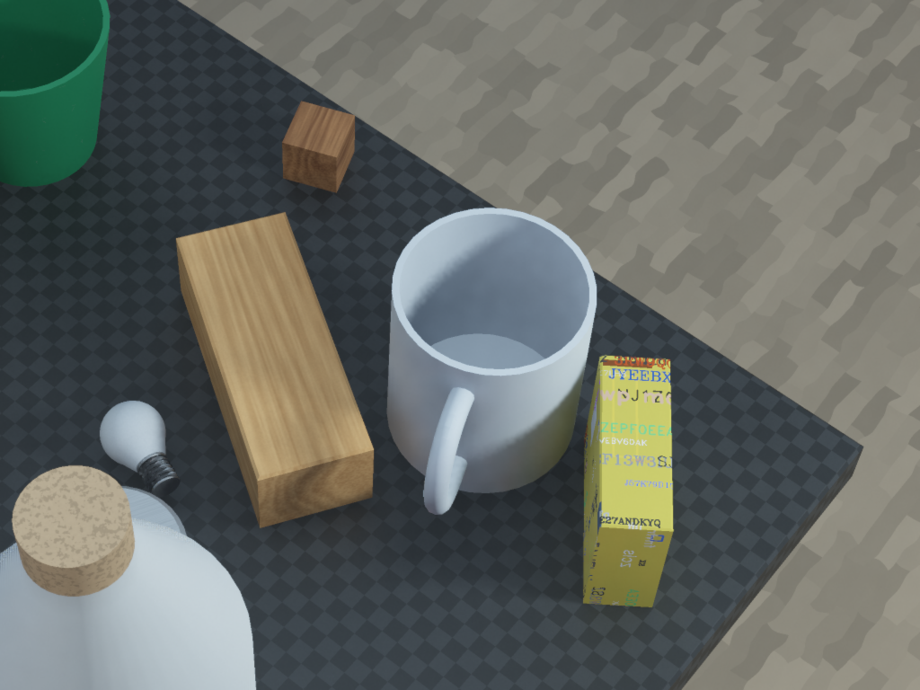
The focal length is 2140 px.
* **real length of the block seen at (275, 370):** 13.4 cm
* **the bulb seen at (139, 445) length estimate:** 3.7 cm
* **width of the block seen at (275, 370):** 5.7 cm
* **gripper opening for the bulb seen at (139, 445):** 2.3 cm
